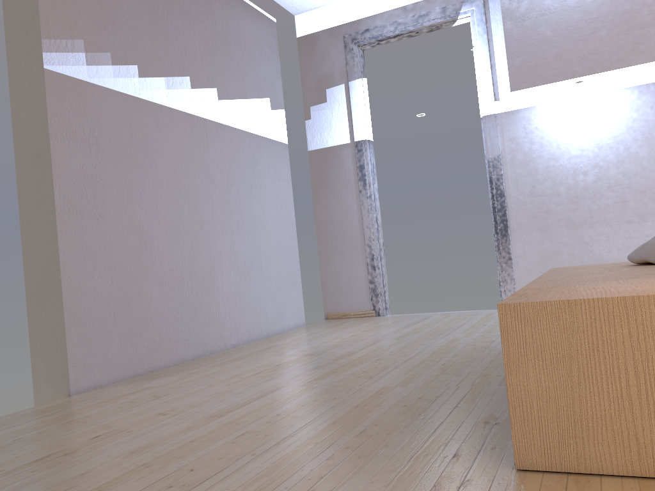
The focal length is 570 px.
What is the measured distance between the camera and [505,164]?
3.77 meters

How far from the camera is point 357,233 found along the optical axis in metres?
4.23

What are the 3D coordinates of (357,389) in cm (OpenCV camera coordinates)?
(10, 47, 183)

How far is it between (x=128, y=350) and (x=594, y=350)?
6.78 ft

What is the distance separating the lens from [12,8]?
2.35m

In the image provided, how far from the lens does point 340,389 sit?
1.86 meters

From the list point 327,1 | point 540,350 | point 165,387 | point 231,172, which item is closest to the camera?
point 540,350

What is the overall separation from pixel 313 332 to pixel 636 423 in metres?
2.69

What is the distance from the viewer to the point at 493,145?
3.80 metres

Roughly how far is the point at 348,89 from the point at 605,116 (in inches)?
69.5

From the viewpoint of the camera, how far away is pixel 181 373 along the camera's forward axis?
2521mm

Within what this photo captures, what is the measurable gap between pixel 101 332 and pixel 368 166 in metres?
2.38

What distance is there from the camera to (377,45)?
4220 mm

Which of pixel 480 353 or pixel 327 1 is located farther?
pixel 327 1

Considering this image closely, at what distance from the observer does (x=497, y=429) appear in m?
1.28

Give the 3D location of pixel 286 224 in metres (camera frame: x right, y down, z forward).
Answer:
(-0.29, -0.15, 3.94)

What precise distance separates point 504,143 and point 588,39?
0.78m

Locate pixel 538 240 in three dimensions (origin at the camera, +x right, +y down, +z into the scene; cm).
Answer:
(137, -3, 369)

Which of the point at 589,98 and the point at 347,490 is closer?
the point at 347,490

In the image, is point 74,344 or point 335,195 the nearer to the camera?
point 74,344

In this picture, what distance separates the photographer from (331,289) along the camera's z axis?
4327 millimetres

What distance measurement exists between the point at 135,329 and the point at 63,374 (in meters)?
0.39

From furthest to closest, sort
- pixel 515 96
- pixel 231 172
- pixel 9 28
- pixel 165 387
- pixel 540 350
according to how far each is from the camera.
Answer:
1. pixel 515 96
2. pixel 231 172
3. pixel 9 28
4. pixel 165 387
5. pixel 540 350
